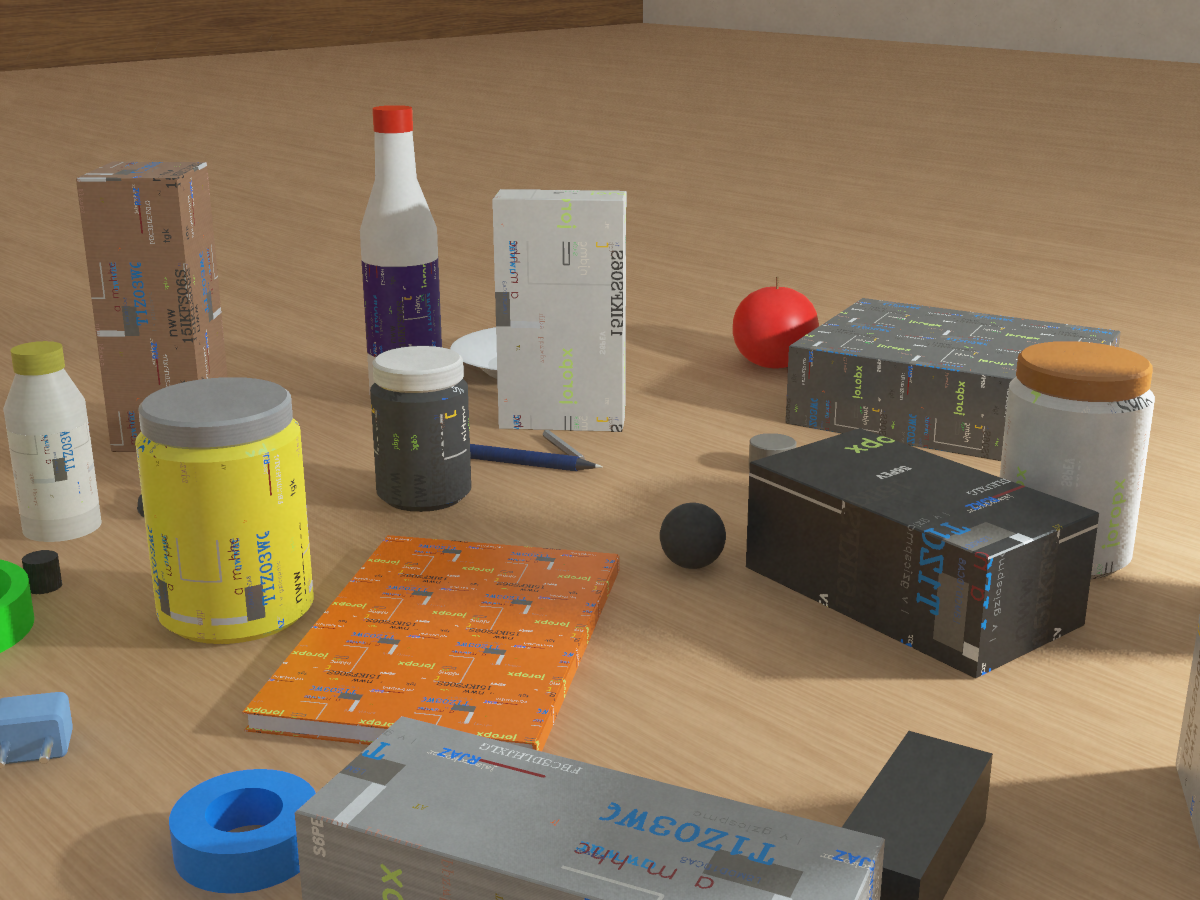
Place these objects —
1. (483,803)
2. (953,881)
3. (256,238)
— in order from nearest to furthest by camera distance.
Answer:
(483,803) → (953,881) → (256,238)

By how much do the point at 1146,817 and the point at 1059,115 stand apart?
7.752ft

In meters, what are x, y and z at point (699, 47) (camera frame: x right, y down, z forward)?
(0.285, -1.152, 4.115)

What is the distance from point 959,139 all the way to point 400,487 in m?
1.796

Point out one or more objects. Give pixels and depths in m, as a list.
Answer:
- jar (1083, 435): 0.814 m
- pen (530, 458): 1.021 m

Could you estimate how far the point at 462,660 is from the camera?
73.9 centimetres

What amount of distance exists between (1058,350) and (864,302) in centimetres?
36.0

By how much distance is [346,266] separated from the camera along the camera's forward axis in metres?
1.601

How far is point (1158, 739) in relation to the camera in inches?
27.10

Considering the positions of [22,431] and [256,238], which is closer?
[22,431]

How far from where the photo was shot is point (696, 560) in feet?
2.787

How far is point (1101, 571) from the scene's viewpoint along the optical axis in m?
0.845

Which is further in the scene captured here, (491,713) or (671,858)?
(491,713)

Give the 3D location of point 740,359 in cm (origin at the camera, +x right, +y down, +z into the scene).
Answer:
(12.4, -8.0, 126.9)

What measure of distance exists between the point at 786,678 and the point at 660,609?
0.328 ft

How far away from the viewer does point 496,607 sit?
2.609 feet

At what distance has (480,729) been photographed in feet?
2.221

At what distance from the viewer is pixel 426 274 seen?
3.670 feet
